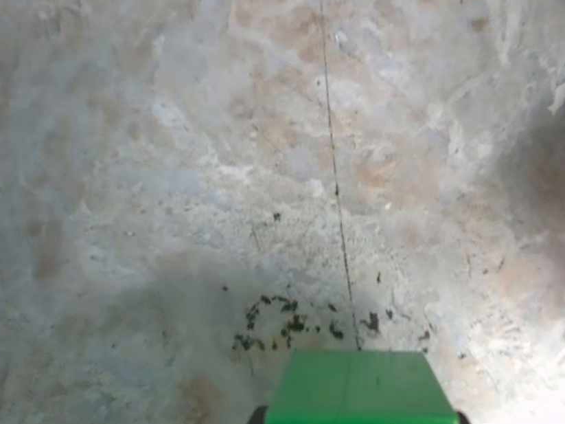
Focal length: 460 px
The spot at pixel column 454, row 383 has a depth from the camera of 130 millimetres.
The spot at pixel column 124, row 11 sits 150 millimetres from the camera.
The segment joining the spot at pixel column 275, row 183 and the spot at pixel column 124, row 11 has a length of 71 millimetres.
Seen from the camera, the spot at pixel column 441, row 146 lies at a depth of 133 millimetres.
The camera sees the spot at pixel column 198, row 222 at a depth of 144 millimetres.
